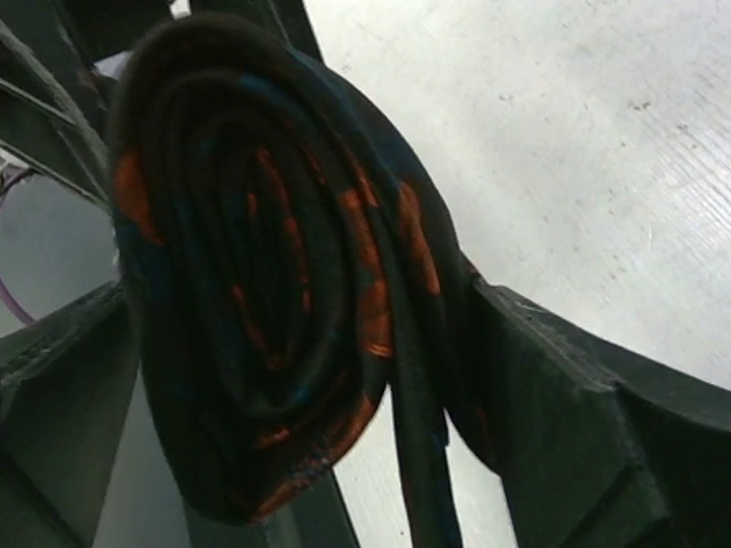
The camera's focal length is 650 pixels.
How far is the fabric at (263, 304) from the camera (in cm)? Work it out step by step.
True size ≈ 5.7 cm
Endpoints: (138, 314), (468, 289)
Size in the image = √((468 - 138)² + (314 - 289)²) = 331 px
Distance = focal length × true size / size in the image = 650 × 5.7 / 331 = 11.2 cm
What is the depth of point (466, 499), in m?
0.329
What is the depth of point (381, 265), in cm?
10.8
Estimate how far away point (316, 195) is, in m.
0.111
